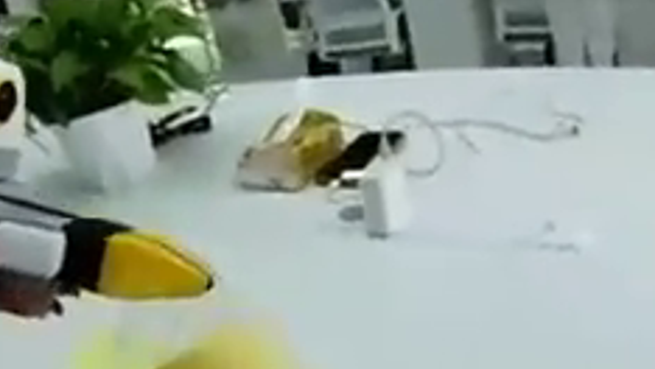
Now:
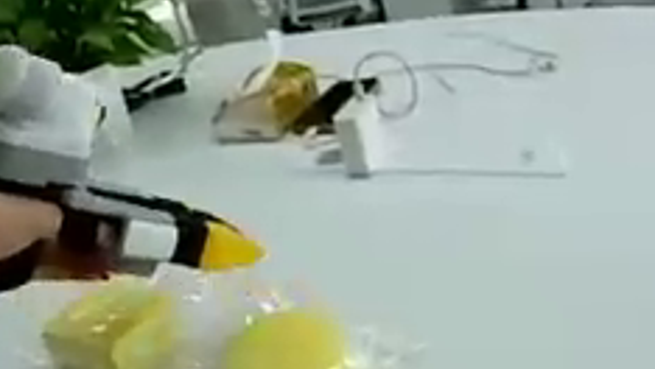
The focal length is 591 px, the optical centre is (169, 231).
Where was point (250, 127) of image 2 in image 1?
[274, 175]
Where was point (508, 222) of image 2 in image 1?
[522, 294]
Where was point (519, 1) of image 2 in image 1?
[547, 49]
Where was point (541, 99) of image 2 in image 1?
[564, 164]
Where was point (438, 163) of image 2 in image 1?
[457, 227]
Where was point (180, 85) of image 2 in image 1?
[205, 123]
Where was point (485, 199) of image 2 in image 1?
[501, 269]
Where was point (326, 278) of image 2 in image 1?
[339, 340]
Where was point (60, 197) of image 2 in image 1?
moved
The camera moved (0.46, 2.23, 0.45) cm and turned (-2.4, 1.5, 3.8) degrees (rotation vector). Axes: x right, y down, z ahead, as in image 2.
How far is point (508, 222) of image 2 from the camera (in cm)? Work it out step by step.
Match in image 1: (522, 294)
Lens distortion: too large to triangulate
Depth by eye ≈ 41.3 cm
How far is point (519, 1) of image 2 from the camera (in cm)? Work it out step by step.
Match in image 1: (547, 49)
Lens distortion: too large to triangulate
Depth by eye ≈ 248.6 cm
